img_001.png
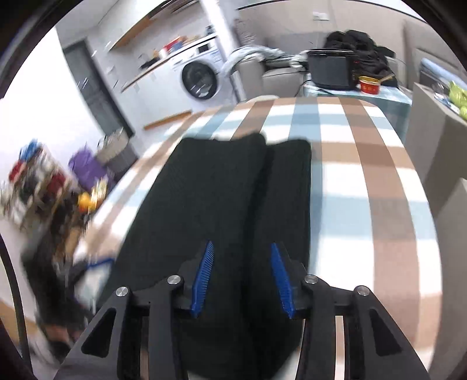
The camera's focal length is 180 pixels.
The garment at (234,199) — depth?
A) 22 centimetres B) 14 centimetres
A
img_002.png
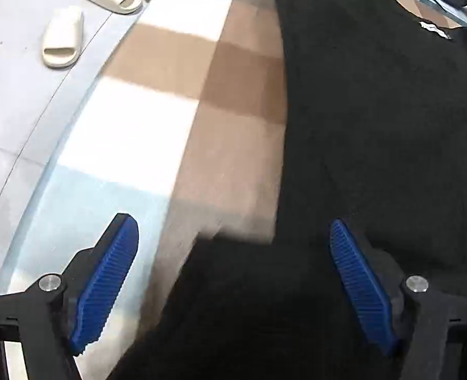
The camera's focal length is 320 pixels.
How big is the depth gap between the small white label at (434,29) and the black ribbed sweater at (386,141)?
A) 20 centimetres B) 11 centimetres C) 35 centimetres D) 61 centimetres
B
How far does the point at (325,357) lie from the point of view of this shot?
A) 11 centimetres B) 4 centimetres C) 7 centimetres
A
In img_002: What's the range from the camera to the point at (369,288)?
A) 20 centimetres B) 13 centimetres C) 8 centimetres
C
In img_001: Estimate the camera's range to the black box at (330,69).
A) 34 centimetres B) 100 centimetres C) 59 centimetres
C
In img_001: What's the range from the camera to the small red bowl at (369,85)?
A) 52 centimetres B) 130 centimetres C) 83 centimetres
A
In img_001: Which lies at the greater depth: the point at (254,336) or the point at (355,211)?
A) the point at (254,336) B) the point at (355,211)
B
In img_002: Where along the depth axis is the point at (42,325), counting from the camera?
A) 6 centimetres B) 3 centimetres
A
